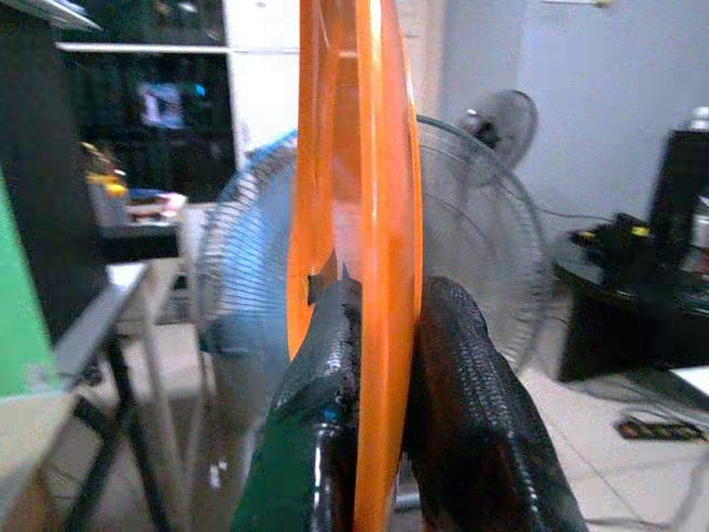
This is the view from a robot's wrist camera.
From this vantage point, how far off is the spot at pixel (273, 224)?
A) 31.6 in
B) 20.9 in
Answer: B
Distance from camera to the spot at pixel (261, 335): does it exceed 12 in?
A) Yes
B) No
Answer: A
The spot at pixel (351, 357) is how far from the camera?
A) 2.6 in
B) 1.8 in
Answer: A
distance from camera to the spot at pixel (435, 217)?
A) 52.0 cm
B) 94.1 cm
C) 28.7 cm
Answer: A
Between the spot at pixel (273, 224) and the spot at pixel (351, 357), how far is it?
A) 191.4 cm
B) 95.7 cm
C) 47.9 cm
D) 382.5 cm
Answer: C
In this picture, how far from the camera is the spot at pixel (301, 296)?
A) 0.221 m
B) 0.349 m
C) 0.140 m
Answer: A
